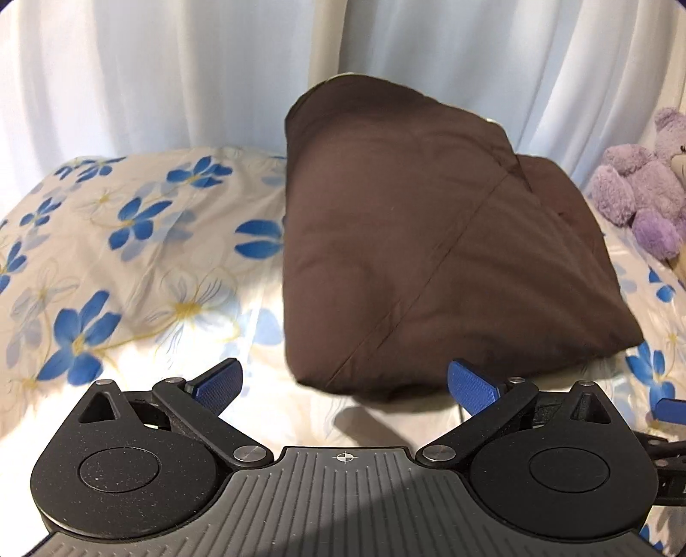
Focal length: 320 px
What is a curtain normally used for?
It is normally used to block light or give privacy.

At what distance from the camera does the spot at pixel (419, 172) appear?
21.5 cm

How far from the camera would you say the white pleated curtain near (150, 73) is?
39.5 cm

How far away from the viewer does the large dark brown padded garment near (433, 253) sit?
18.0 cm

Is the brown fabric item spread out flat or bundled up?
It is bundled up.

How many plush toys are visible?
There is one plush toy visible.

